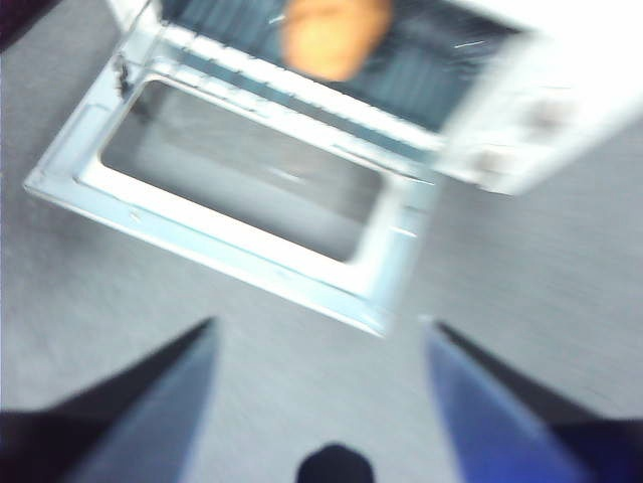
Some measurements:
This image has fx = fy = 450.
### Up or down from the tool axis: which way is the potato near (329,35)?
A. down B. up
B

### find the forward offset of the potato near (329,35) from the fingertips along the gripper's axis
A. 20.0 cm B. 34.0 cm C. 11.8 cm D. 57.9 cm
A

